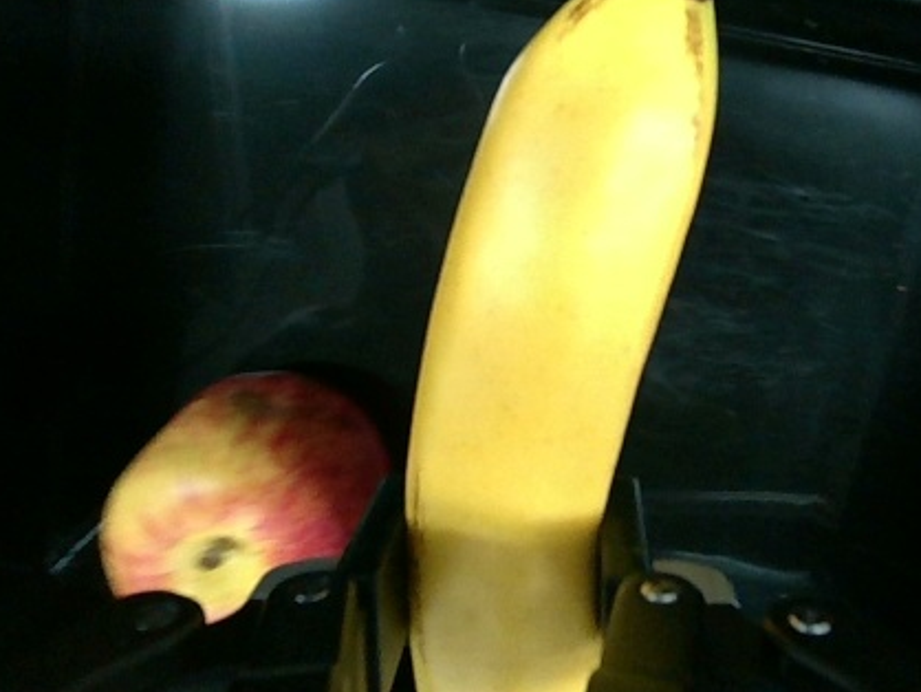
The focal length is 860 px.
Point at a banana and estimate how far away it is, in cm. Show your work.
Location: (580, 195)
Opposite edges: (431, 319), (644, 365)
Apparent size = √((644 - 431)² + (365 - 319)²) = 218 px
Real size ≈ 3.3 cm
Depth = focal length × real size / apparent size = 860 × 3.3 / 218 = 13.0 cm
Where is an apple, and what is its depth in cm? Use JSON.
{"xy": [256, 481], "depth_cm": 20.7}
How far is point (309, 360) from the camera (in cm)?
26.8
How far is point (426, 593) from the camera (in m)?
0.138
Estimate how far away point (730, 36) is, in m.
0.244
